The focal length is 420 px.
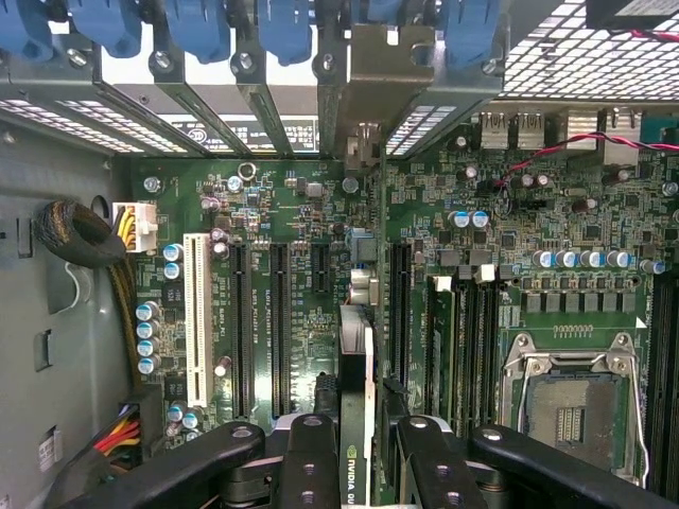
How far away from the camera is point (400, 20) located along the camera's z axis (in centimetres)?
9.9

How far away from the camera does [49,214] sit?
0.149m

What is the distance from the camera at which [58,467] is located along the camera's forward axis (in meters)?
0.163

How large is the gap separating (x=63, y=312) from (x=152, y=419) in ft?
0.232

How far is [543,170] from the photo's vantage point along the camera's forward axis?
0.214 meters

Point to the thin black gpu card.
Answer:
[354,360]

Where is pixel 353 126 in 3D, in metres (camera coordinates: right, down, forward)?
(0.005, -0.045, 0.142)

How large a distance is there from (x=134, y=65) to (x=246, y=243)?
0.387 feet

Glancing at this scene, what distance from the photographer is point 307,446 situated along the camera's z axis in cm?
9.2

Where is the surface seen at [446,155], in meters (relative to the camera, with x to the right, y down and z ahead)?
(0.055, -0.054, 0.215)

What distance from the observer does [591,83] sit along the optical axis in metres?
0.157

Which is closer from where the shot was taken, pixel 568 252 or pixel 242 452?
pixel 242 452

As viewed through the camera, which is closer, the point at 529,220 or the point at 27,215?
the point at 27,215

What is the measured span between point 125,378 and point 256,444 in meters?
0.154

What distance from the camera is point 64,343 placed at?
16.8 cm

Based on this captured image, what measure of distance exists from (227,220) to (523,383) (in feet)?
0.586

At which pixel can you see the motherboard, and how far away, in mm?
(298, 228), 215 mm

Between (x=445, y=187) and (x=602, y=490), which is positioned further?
(x=445, y=187)

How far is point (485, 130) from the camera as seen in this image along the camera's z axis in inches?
7.84
